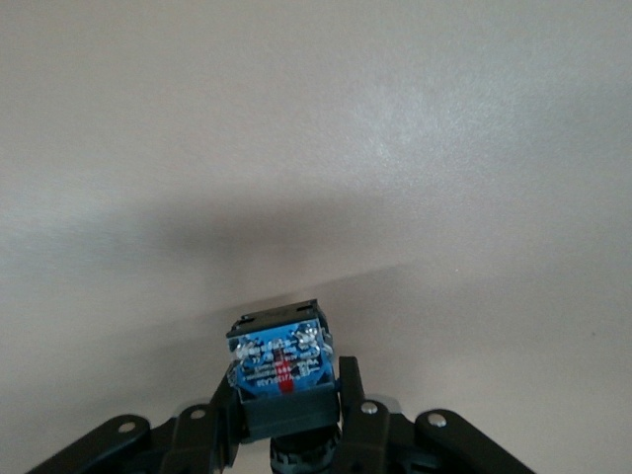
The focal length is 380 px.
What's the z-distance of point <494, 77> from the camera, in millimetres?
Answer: 169 mm
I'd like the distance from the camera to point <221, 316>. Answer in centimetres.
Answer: 18.7 cm
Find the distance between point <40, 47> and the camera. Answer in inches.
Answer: 6.7 in
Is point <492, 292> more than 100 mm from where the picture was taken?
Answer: yes
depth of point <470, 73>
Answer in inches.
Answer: 6.7 in
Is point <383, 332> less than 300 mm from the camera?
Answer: yes
